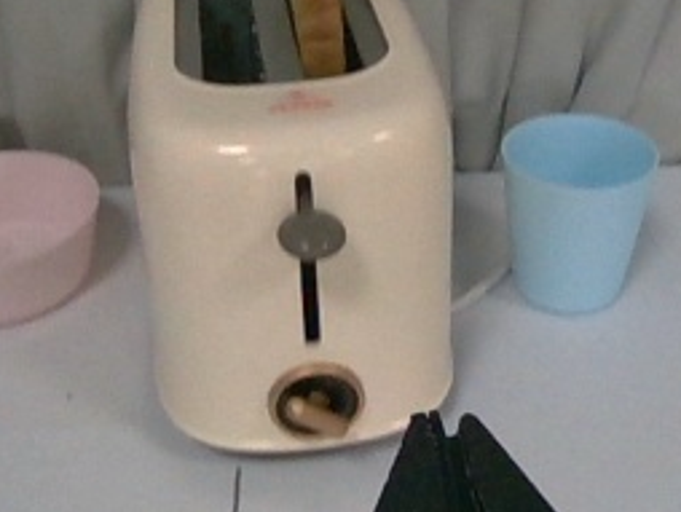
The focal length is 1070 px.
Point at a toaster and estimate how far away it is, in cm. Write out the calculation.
Position in the image: (293, 197)
Endpoints: (138, 212), (450, 184)
Size in the image = √((450 - 138)² + (212 - 184)²) = 313 px
Real size ≈ 12.3 cm
Depth = focal length · real size / size in the image = 1070 · 12.3 / 313 = 42.0 cm
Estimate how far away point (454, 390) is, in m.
0.51
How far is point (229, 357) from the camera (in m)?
0.43
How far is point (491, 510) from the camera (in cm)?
8.2
